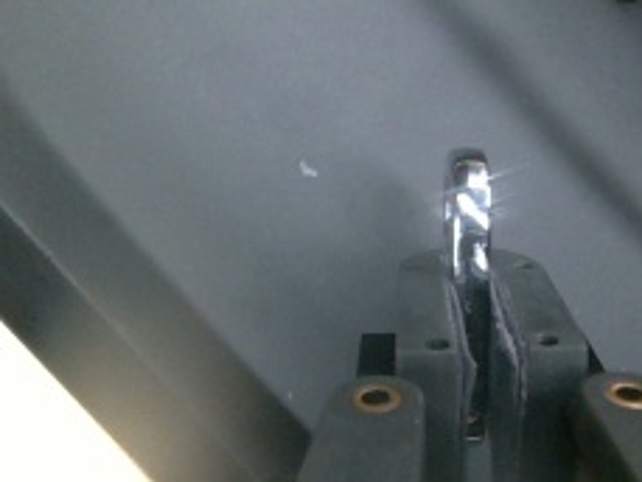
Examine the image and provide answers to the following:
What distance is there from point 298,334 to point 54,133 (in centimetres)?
7.1

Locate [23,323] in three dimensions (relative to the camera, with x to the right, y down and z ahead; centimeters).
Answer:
(-5.5, 1.6, 12.3)

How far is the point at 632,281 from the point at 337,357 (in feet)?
0.235

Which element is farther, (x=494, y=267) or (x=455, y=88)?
(x=455, y=88)

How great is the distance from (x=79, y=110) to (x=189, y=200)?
3.1 cm

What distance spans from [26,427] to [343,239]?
84mm

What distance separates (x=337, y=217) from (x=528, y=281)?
0.194ft

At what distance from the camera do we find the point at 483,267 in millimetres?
93

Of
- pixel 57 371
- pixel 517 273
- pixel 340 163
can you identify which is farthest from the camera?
pixel 340 163

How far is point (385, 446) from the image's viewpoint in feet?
0.205

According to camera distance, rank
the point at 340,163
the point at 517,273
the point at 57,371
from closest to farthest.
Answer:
the point at 517,273 → the point at 57,371 → the point at 340,163

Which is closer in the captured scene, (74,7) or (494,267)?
(494,267)

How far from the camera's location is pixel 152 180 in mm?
145

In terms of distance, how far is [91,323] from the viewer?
5.68 inches

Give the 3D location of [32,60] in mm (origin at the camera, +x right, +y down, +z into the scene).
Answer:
(-63, -40, 148)

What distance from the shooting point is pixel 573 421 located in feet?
0.229

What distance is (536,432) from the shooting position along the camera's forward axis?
0.074 metres

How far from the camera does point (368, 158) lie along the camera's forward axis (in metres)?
0.140

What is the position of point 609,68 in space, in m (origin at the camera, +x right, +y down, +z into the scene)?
(0.067, -0.040, 0.135)

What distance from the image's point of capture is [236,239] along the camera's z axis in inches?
5.64

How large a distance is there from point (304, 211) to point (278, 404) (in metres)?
0.045

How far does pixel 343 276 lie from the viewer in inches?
5.55

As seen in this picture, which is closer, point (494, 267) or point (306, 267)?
point (494, 267)
